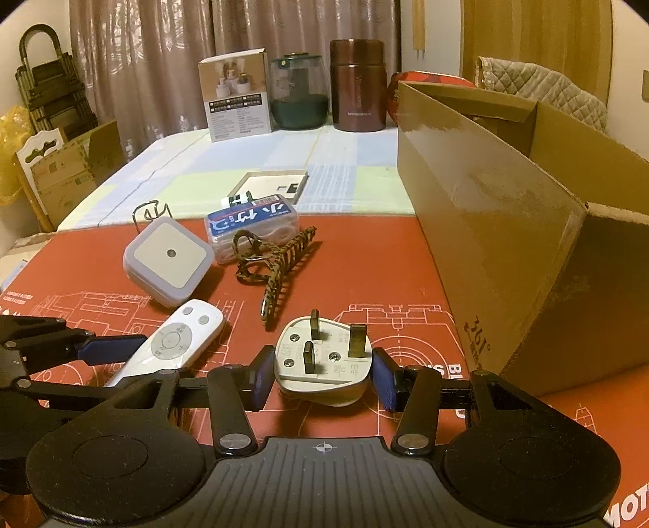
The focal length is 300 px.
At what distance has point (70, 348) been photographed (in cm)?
13.2

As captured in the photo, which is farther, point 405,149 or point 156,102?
point 156,102

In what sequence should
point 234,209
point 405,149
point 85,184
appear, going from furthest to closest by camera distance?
point 85,184 → point 405,149 → point 234,209

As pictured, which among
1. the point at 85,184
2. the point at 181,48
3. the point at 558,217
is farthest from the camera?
the point at 181,48

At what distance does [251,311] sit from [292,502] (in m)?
0.19

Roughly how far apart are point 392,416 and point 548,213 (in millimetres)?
128

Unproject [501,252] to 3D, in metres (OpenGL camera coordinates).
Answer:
(0.082, 0.014, -0.123)

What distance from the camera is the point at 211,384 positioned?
0.09 metres

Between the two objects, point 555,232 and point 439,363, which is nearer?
point 555,232

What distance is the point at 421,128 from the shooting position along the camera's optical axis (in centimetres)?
23.4

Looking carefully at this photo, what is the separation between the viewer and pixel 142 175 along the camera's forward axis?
47.4 cm

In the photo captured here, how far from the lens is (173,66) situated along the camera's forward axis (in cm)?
113.1

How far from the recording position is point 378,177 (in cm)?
37.6

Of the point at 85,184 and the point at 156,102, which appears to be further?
the point at 156,102

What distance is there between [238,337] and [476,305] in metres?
0.15

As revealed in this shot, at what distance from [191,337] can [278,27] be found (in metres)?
1.52

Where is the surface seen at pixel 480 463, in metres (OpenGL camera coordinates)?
(0.031, -0.036, -0.047)

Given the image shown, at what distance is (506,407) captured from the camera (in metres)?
0.07

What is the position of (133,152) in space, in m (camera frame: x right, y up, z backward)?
(-1.142, 0.779, -1.453)

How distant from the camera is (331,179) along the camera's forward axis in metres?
0.38

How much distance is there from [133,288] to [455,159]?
0.938 ft

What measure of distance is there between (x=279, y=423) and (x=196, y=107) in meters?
1.66

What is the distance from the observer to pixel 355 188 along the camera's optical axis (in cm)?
35.5
